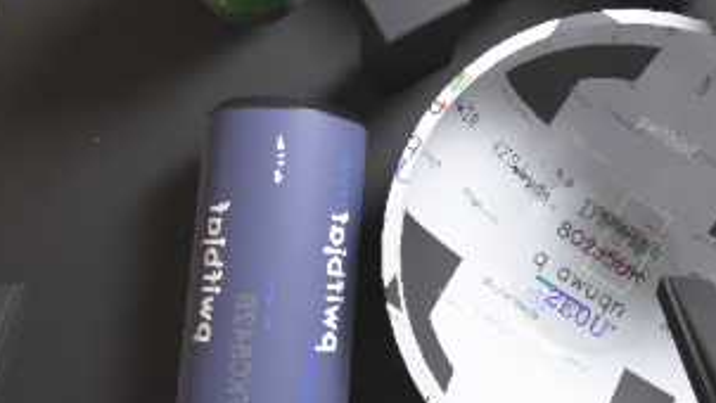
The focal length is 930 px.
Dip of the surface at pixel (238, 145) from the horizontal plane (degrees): 27 degrees
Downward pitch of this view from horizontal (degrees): 83 degrees
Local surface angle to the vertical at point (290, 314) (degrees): 72 degrees
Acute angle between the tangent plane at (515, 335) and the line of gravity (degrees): 59 degrees
